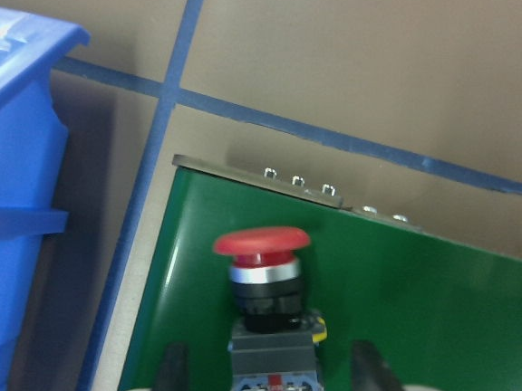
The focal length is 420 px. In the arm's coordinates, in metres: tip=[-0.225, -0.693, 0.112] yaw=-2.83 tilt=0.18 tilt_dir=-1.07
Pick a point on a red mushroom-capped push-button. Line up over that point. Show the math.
Red mushroom-capped push-button: pixel (259, 247)
Going straight down, the gripper lands at: (266, 355)
Error right in the picture ~ -0.001 m
Error up in the picture ~ 0.045 m
Picture right, in the arm's axes = (cos(yaw), sin(yaw)) = (cos(-2.83), sin(-2.83)) = (-0.952, -0.307)
Picture up, in the arm's axes = (-sin(yaw), cos(yaw)) = (0.307, -0.952)
Move = error right * picture right + error up * picture up = -0.001 * (-0.952, -0.307) + 0.045 * (0.307, -0.952) = (0.015, -0.043) m
Target = tip + move = (-0.225, -0.693) + (0.015, -0.043) = (-0.210, -0.736) m
Length of the move = sqrt(0.015**2 + (-0.043)**2) = 0.046 m
Lined up already (within 0.02 m)? 0.046 >= 0.02, so no
